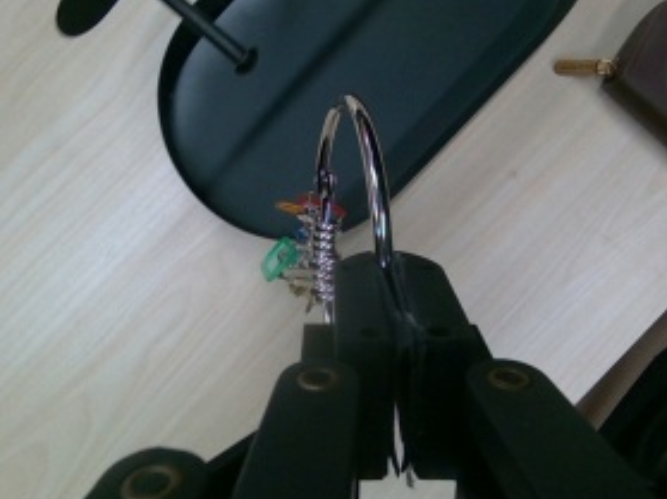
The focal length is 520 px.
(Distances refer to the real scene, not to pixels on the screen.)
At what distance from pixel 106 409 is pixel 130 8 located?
0.804ft

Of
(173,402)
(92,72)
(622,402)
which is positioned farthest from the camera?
(622,402)

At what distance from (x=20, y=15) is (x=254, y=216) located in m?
0.174

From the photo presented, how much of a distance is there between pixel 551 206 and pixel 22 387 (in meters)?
0.359

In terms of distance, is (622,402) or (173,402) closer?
(173,402)

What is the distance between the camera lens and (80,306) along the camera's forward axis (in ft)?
1.044

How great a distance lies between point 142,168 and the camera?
314mm

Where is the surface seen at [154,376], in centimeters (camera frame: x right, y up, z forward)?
(-11.4, -8.1, 32.8)

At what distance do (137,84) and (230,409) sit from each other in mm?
210

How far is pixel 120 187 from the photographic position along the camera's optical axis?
0.314 metres

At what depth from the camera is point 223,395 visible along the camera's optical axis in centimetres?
33.4

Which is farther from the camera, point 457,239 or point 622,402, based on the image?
point 622,402

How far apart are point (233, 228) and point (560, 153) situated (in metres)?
0.219

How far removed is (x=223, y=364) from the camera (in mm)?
332

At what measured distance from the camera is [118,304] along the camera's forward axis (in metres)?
0.320

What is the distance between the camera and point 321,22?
12.42 inches

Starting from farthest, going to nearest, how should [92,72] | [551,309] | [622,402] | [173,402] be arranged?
1. [622,402]
2. [551,309]
3. [173,402]
4. [92,72]

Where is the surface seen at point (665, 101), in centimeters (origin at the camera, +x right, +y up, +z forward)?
(20.6, 9.2, 32.1)

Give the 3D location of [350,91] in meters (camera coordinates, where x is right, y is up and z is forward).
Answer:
(0.010, 0.097, 0.322)

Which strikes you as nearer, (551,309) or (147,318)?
(147,318)

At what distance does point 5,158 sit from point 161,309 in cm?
12.6

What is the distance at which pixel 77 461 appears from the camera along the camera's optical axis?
0.328 meters

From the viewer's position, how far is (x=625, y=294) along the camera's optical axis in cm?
35.8
